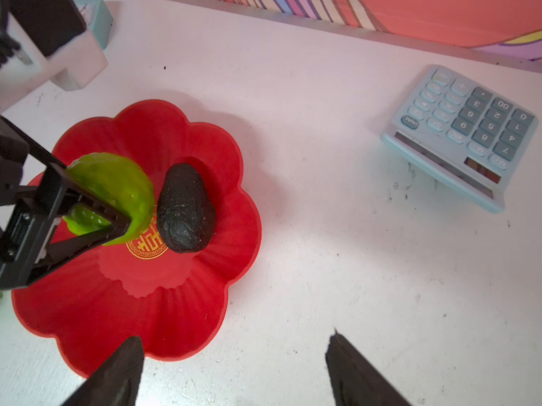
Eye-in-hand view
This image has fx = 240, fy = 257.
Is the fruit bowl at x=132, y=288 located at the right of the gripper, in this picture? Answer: No.
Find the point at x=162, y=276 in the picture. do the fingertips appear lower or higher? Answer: Lower.
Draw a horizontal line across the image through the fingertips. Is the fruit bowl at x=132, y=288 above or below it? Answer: Above.
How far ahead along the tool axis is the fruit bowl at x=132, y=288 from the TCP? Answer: 5.5 inches.
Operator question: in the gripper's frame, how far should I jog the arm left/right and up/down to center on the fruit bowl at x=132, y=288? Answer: Left: 4.7 inches, then down: 4.1 inches.
